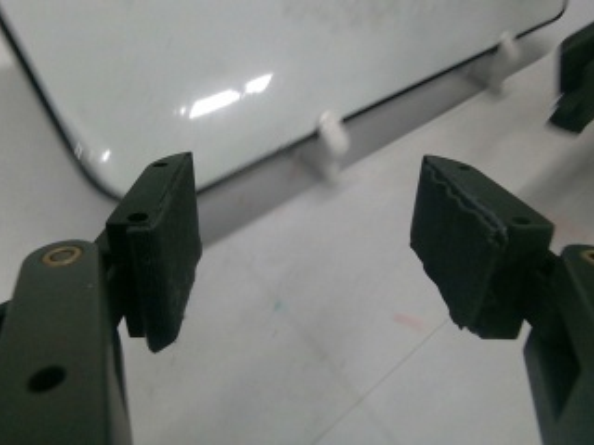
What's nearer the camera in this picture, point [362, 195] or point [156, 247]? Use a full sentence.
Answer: Of point [362, 195] and point [156, 247], the camera is closer to point [156, 247].
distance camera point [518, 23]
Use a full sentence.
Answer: Measured from the camera, point [518, 23] is 11.7 in away.
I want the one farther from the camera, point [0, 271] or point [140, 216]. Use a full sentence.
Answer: Between point [0, 271] and point [140, 216], the greater distance from the camera belongs to point [0, 271].
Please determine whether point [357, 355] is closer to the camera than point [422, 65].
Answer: yes
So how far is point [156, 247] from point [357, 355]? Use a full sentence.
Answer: Going straight from point [156, 247] to point [357, 355] covers 4.6 in.
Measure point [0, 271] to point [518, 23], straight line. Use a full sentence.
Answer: The real-world distance between point [0, 271] and point [518, 23] is approximately 14.2 in.
